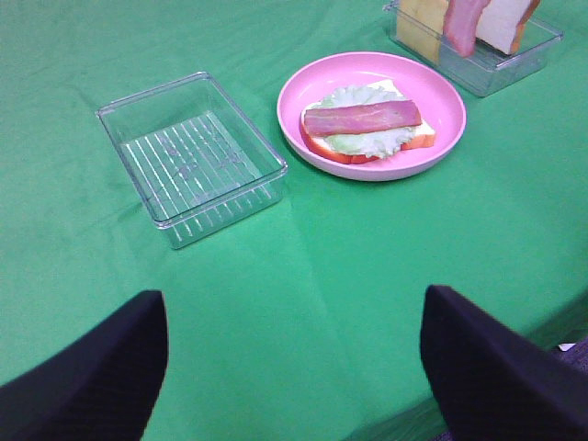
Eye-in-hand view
(1) Before I go further, how long is the bacon strip at pixel (364,118)? (in m) Format: JSON
Solution: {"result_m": 0.129}
(2) How far does the camera sit from the green cloth at pixel (295,305)? (in m) Format: JSON
Solution: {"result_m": 0.392}
(3) Estimate the real-world distance between the plate at pixel (437,100) and the bacon strip at pixel (364,118). (in m) Format: JSON
Solution: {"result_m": 0.109}
